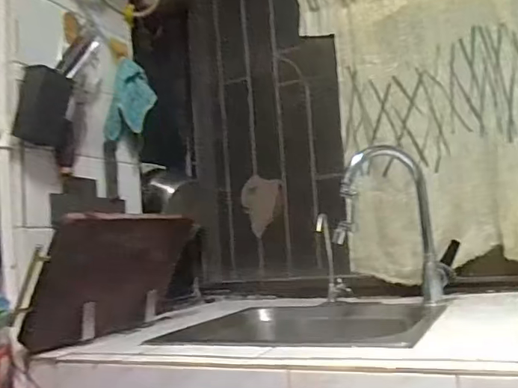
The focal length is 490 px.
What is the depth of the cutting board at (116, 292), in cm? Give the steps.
Opposite edges: (20, 342), (193, 221)
Real span ~ 41.4 cm
Span in the image = sqrt((193 - 20)**2 + (342 - 221)**2) = 211 px
Depth = focal length * real span / span in the image = 490 * 41.4 / 211 = 96.1 cm
